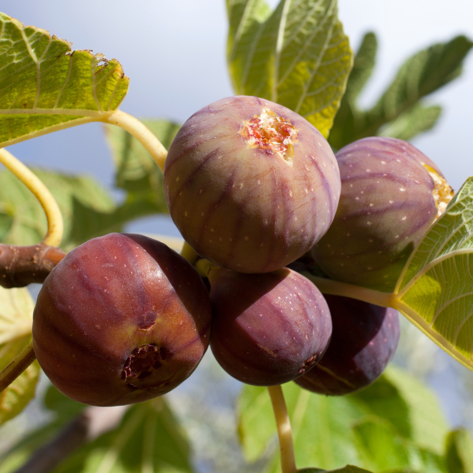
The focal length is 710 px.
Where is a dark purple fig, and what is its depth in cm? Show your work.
Location: (250, 183)
Endpoints: (188, 121), (312, 244)
Size in the image = √((312 − 188)² + (244 − 121)²) = 175 px
Real size ≈ 4.7 cm
Distance = focal length × real size ÷ size in the image = 710 × 4.7 ÷ 175 = 19.1 cm
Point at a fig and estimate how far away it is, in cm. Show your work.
Location: (120, 321)
Endpoints: (39, 363), (200, 278)
Size in the image = √((200 − 39)² + (363 − 278)²) = 182 px
Real size ≈ 4.8 cm
Distance = focal length × real size ÷ size in the image = 710 × 4.8 ÷ 182 = 18.7 cm
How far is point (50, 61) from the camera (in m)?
0.20
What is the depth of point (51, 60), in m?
0.20
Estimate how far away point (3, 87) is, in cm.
20.4
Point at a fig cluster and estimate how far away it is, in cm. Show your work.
Location: (249, 255)
Endpoints: (39, 360), (439, 170)
Size in the image = √((439 − 39)² + (360 − 170)²) = 443 px
Real size ≈ 12.1 cm
Distance = focal length × real size ÷ size in the image = 710 × 12.1 ÷ 443 = 19.4 cm
